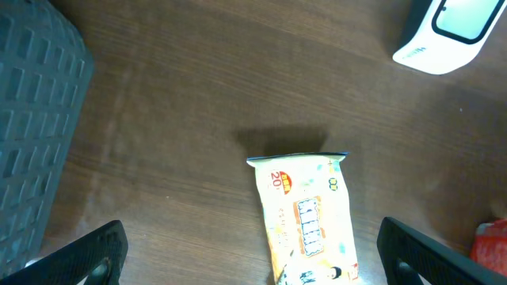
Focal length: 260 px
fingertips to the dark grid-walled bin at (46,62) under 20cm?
no

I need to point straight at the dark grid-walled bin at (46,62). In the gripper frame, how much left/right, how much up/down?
19.5cm left, 3.5cm up

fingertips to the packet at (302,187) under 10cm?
no

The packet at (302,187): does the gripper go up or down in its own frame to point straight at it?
down

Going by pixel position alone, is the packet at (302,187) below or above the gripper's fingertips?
above

